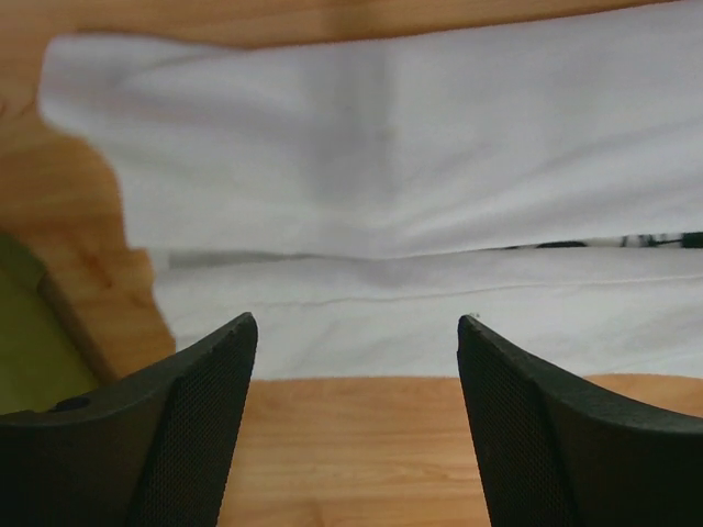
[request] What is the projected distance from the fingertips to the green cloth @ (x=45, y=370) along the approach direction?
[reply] 28 mm
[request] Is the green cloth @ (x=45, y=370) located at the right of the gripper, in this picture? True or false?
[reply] False
